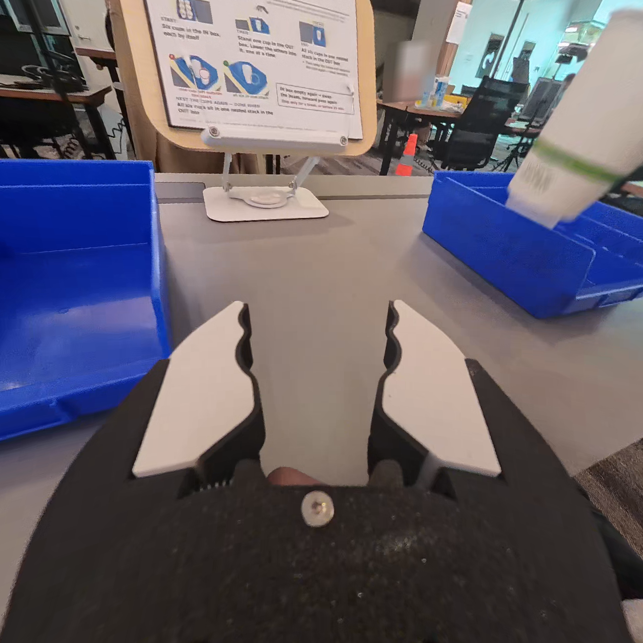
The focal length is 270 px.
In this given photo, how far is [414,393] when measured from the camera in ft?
0.252

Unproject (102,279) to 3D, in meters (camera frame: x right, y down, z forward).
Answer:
(-0.255, -0.049, 0.313)

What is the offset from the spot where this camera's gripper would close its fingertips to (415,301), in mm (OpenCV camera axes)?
(125, -16, 210)

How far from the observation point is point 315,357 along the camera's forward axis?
0.266 metres

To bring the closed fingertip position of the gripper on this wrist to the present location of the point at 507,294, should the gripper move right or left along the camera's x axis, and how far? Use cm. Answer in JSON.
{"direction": "right", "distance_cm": 26.5}

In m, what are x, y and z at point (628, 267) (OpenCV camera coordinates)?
(0.450, -0.080, 0.396)

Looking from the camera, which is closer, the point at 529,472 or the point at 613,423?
the point at 529,472

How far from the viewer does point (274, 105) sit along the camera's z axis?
0.382m

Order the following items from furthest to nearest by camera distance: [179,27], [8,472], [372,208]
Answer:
1. [372,208]
2. [179,27]
3. [8,472]

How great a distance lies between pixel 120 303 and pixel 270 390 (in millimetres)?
196

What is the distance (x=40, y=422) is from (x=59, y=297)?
18.1 cm

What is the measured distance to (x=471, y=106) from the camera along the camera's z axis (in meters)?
2.286

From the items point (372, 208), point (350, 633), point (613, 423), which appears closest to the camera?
point (350, 633)

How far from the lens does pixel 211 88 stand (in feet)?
1.155

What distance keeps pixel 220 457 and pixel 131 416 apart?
0.027m

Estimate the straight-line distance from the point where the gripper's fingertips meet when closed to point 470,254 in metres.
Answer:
0.381

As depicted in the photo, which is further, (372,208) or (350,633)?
(372,208)

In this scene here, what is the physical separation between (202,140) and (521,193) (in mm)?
381

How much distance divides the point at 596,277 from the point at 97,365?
67.0 centimetres

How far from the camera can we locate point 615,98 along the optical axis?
6.69 inches

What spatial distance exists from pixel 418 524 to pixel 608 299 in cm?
44.9

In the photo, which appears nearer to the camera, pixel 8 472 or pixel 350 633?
pixel 350 633

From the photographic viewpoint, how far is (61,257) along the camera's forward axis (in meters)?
0.335

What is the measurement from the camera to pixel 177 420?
69mm

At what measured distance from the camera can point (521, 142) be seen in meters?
3.107

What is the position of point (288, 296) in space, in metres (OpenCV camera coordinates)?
(-0.041, -0.031, 0.331)

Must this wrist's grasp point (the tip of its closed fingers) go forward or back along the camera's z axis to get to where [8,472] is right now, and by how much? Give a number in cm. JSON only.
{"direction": "forward", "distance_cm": 2.7}
